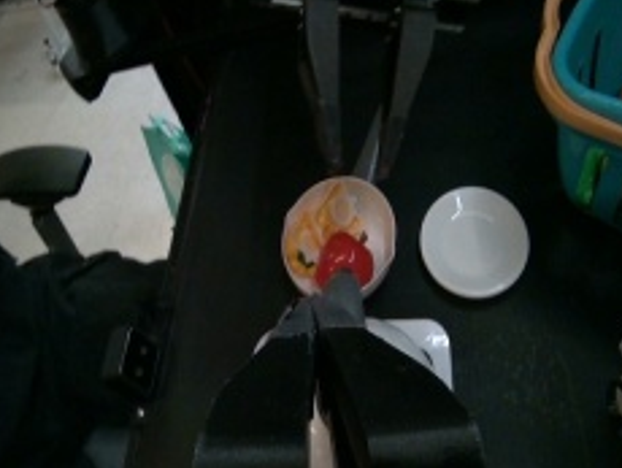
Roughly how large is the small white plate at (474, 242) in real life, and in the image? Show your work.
Physical size ≈ 9.6 cm
Opposite edges: (436, 279), (509, 207)
Apparent size = √((509 − 436)² + (279 − 207)²) = 103 px
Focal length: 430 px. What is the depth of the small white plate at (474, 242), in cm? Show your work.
Distance = focal length × physical size / apparent size = 430 × 9.6 / 103 = 40.1 cm
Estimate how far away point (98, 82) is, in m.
0.799
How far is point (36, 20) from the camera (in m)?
3.159
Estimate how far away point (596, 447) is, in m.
0.327
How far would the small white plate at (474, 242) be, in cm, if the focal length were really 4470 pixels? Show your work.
Distance = focal length × physical size / apparent size = 4470 × 9.6 / 103 = 416.6 cm
